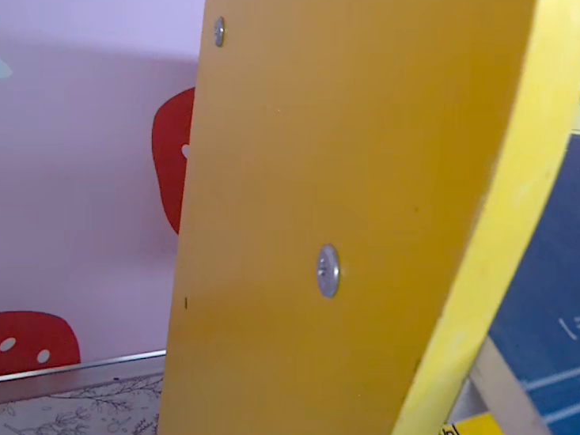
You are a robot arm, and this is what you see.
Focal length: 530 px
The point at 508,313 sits 93 mm from the camera.
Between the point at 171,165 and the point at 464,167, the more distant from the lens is the point at 171,165.
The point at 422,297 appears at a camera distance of 85 mm.
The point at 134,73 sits 466 mm from the camera.
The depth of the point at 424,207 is 84 mm.
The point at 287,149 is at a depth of 146 mm.
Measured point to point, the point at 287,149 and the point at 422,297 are 71 mm apart.
